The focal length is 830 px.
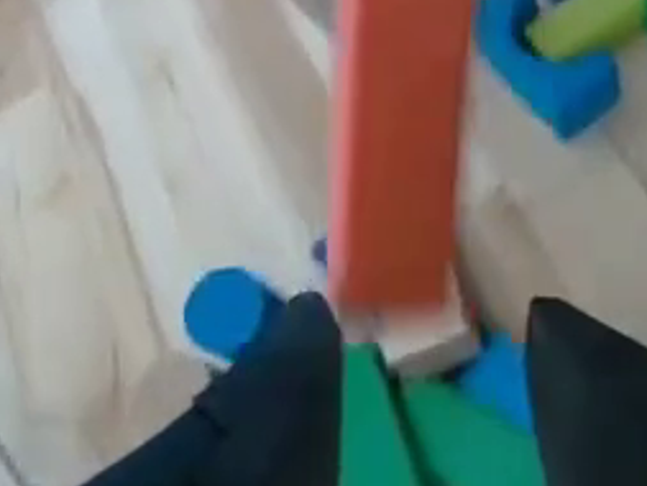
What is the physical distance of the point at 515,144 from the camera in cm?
33.7

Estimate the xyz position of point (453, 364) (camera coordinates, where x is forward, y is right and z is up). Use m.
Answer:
(0.297, 0.047, -0.043)

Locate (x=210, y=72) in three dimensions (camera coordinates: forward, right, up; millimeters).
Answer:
(408, -55, 84)

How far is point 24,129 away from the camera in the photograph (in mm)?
440

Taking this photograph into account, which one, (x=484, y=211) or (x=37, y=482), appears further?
(x=37, y=482)

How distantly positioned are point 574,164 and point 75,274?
23.1cm

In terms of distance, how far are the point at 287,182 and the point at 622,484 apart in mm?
301

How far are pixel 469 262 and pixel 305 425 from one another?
0.851 feet

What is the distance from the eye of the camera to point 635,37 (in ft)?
1.091

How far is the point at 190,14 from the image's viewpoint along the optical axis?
1.401ft

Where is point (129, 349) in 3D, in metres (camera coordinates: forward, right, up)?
(0.369, -0.085, -0.046)

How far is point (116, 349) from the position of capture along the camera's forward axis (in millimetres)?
372

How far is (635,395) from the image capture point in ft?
0.248

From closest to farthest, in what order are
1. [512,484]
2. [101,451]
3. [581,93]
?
[512,484] < [581,93] < [101,451]

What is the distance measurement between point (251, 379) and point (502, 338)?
0.229 metres

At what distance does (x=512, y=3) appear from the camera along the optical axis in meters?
0.328

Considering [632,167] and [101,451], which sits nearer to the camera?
[632,167]

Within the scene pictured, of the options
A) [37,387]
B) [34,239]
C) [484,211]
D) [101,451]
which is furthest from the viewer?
[34,239]

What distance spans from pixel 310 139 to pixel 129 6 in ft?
0.480

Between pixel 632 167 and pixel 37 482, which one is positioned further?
pixel 37 482

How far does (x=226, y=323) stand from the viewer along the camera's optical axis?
286 millimetres

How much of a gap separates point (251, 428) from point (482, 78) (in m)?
0.304

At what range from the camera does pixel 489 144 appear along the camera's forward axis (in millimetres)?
341
